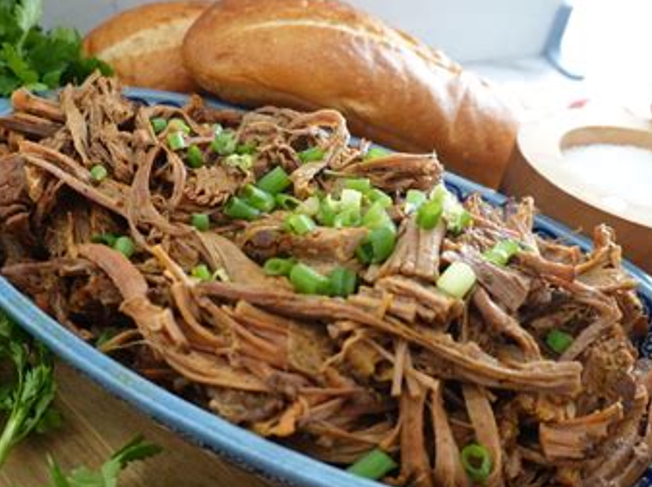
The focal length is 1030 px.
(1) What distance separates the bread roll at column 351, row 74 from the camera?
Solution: 48.0 cm
